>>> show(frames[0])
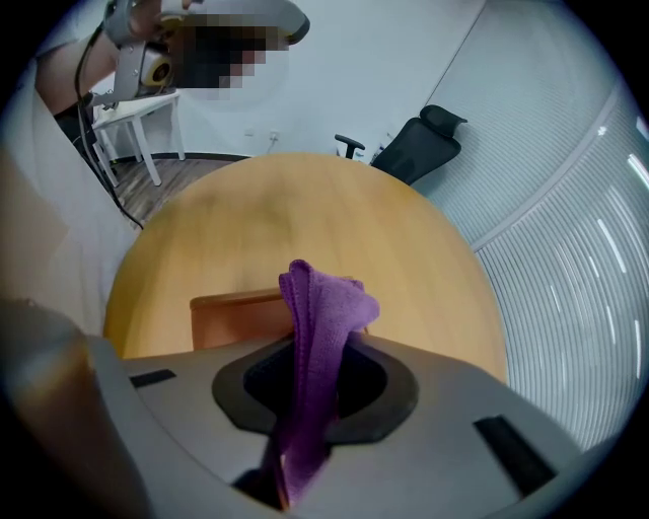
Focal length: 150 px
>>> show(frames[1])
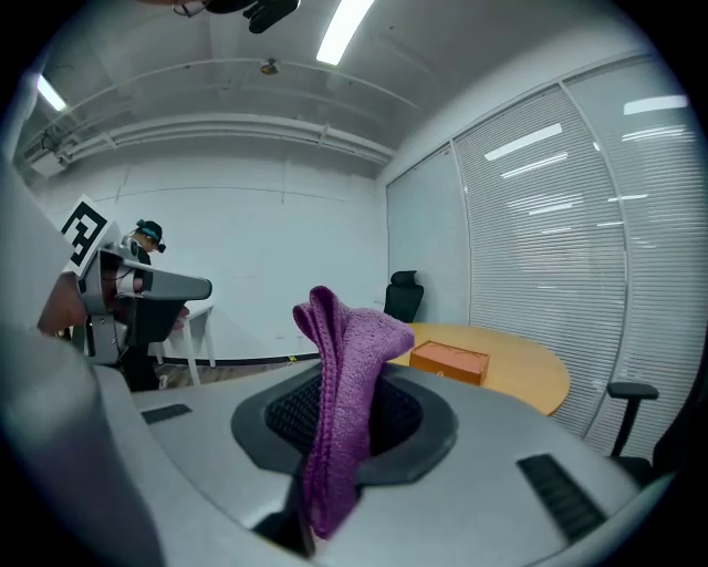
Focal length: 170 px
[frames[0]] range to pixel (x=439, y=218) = 20 inches.
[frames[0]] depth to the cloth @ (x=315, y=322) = 3 inches.
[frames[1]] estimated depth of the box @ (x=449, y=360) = 19 inches.
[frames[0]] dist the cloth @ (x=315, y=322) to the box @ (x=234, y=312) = 3 inches.
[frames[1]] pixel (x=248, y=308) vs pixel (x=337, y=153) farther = Pixel (x=337, y=153).
